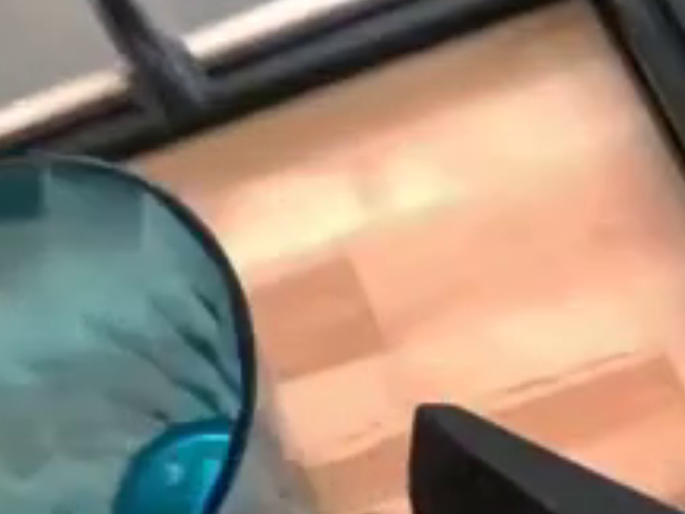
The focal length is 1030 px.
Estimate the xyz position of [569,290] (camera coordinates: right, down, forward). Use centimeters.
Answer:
(6.4, 1.0, 32.9)

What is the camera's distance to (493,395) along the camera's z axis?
12.59 inches

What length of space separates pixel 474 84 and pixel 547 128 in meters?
0.028

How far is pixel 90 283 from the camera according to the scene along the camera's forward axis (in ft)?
0.717

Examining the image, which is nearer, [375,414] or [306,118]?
[375,414]

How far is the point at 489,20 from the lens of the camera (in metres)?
0.366

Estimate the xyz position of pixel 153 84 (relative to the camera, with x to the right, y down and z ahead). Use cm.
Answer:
(-6.5, -6.0, 35.0)

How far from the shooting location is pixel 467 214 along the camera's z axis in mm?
343

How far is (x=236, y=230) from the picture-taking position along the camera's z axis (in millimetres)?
350

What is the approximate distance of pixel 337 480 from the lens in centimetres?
31.5

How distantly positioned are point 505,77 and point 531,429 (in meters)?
0.117

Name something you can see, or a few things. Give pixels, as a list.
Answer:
- cup (30, 414)

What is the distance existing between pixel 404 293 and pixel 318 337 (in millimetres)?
30

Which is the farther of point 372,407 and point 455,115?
point 455,115

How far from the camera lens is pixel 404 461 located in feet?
1.034

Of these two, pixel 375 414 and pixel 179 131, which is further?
pixel 179 131

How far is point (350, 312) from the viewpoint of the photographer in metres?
0.335

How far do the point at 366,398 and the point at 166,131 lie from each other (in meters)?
0.117
